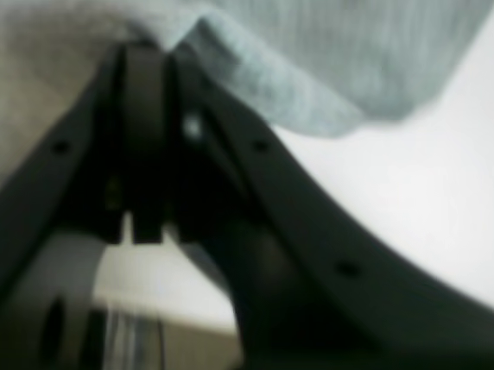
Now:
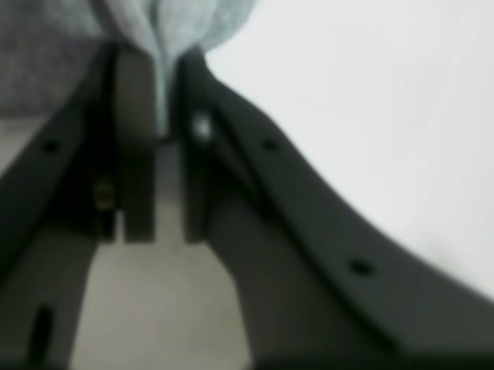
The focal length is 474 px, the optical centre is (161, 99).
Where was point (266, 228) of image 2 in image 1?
on the gripper
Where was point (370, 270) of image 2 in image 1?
on the gripper
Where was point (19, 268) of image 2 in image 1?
on the gripper
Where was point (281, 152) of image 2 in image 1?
on the gripper
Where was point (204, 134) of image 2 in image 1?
on the gripper
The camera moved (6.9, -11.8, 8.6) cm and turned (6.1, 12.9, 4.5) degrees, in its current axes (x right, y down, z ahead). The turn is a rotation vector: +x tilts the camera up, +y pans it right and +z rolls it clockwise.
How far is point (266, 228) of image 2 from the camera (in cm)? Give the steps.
Match in image 1: it moves with the camera, so can't triangulate
Depth ≈ 7.1 cm
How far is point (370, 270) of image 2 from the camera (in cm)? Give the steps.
Match in image 1: it moves with the camera, so can't triangulate
Depth ≈ 5.9 cm
